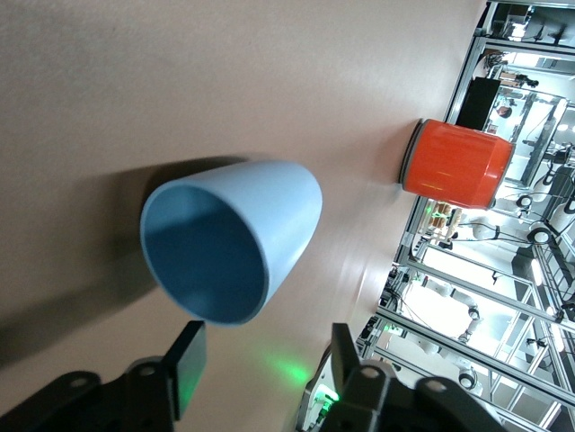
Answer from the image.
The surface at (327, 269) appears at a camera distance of 55.3 centimetres.
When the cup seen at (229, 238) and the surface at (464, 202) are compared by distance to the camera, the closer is the cup seen at (229, 238).
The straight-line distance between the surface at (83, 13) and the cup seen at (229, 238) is 13.8 centimetres.
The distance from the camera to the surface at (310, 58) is 28.0 centimetres.
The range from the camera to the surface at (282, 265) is 18.6 centimetres.
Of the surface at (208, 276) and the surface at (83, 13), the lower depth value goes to the surface at (83, 13).
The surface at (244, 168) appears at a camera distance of 19.8 centimetres.
